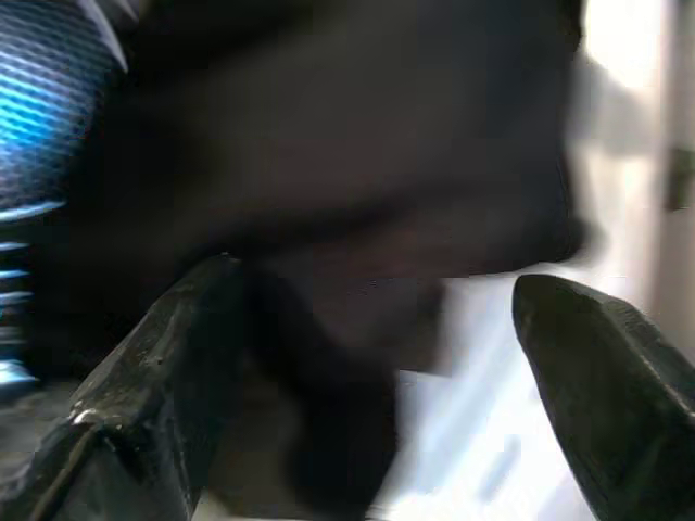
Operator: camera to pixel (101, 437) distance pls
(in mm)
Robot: Close to 54 millimeters.
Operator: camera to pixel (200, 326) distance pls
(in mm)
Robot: Close to 72 millimeters.
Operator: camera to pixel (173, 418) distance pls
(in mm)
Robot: Close to 64 millimeters.
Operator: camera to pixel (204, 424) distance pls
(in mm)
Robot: Close to 73 millimeters.
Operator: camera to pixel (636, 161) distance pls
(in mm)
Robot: Close to 230 millimeters.
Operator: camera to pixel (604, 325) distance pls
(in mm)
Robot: Close to 71 millimeters.
